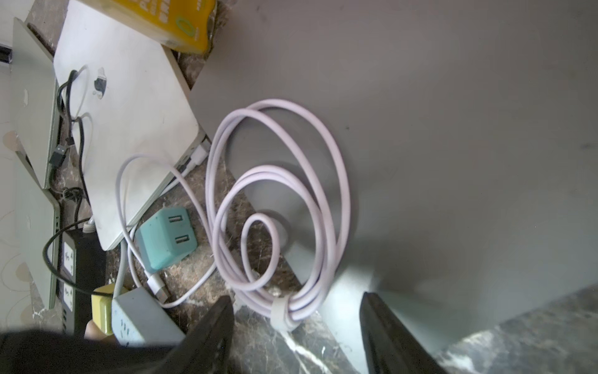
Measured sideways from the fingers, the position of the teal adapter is 4.4 in to the left.
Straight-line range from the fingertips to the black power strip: 13.0 in.
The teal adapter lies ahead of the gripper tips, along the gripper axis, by 2.9 in.
